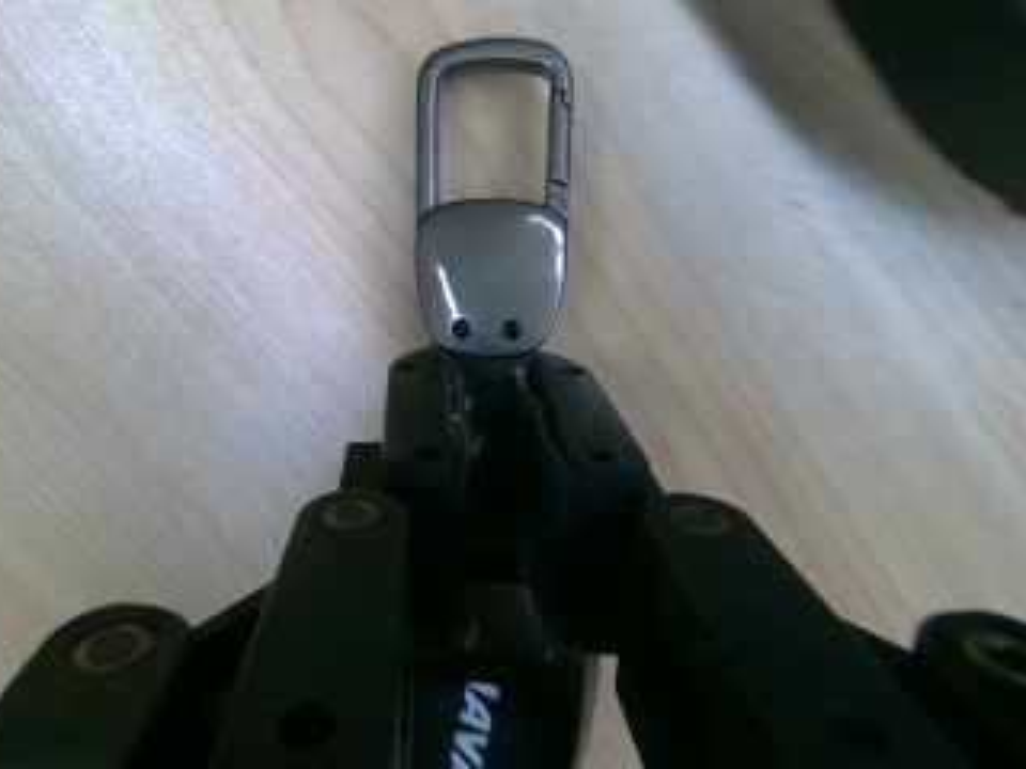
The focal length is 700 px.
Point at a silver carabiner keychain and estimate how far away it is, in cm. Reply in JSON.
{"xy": [488, 241], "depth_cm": 8.6}
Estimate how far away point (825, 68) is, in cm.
10.1
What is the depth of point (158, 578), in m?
0.128
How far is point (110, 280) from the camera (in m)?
0.114
